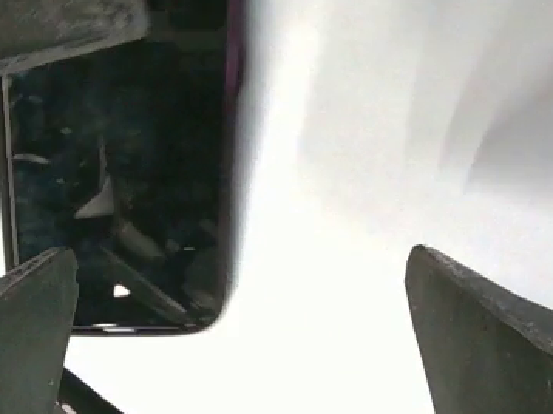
Which is nearer in depth, the surface at <442, 373> or the surface at <456, 127>? Answer: The surface at <442, 373>.
What depth would a depth sensor at the camera report for the surface at <240, 40>? Say it as you would aloud. Answer: Eighteen centimetres.
How far into the scene is the surface at <306, 298>, counting from the camera? Say it as you would aloud. Answer: Twenty centimetres.
From the camera's point of view, is the surface at <42, 294> or the surface at <422, 213> farther away? Answer: The surface at <422, 213>.
the camera and the surface at <368, 332> more than 33 centimetres apart? Answer: No.
How far are the surface at <456, 127> and the surface at <42, 294> from each other? Say it as you would aloud. Answer: Eleven centimetres.
Between the surface at <240, 40> and the surface at <306, 298>, what's the distance? Say it as you would aloud. Answer: Nine centimetres.
